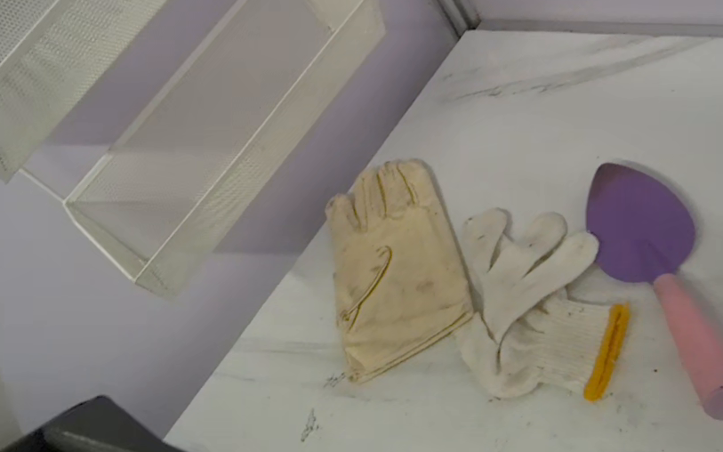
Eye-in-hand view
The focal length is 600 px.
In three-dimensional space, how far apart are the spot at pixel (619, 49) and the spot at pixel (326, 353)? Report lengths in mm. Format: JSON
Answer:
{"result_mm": 400}
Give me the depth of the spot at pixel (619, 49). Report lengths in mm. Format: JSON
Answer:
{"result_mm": 584}
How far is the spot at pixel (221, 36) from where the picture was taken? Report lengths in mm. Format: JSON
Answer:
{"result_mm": 614}
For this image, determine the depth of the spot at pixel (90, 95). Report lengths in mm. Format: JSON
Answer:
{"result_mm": 571}
